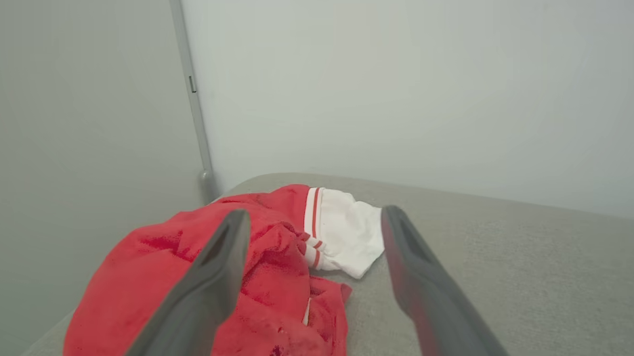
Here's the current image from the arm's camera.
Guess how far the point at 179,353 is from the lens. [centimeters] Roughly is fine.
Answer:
6 centimeters
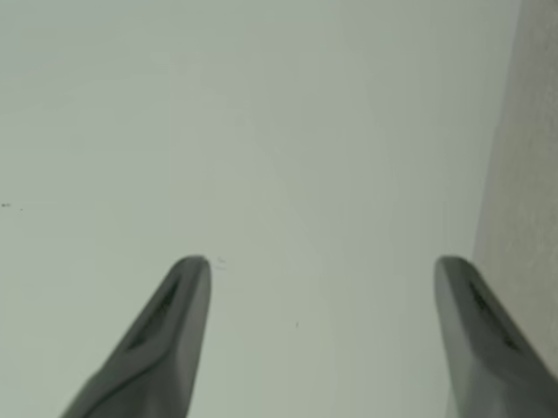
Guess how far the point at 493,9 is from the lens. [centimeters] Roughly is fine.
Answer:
53 centimeters
